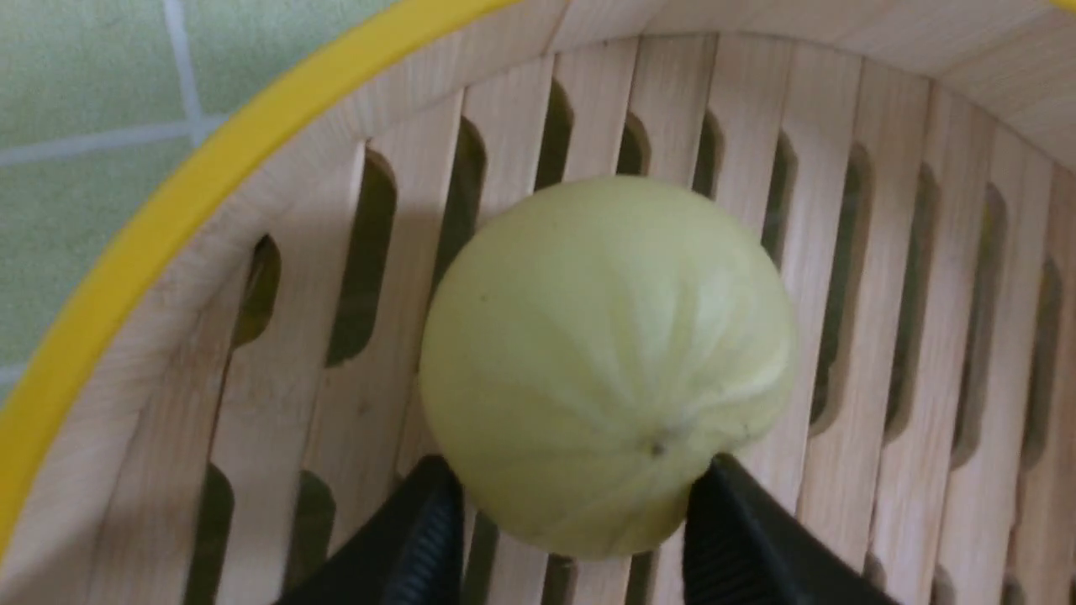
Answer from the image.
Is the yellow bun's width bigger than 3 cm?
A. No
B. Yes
B.
